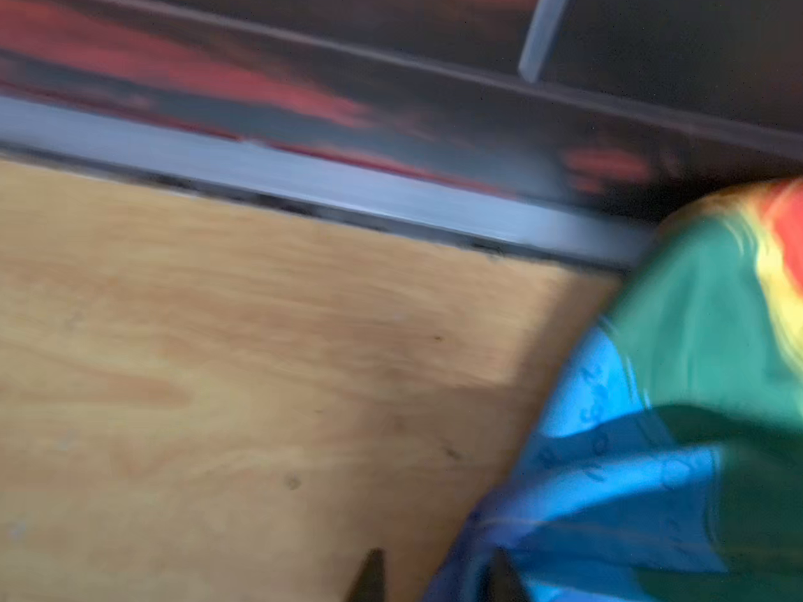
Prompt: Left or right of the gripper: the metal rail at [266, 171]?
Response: Left.

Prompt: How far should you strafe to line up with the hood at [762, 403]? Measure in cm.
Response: 11.4 centimetres right.

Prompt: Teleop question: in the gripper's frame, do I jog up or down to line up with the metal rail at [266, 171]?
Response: Up.

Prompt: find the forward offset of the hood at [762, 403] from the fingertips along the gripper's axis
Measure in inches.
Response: Around 2.1 inches.

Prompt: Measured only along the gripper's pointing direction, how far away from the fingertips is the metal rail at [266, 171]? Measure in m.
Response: Around 0.109 metres.

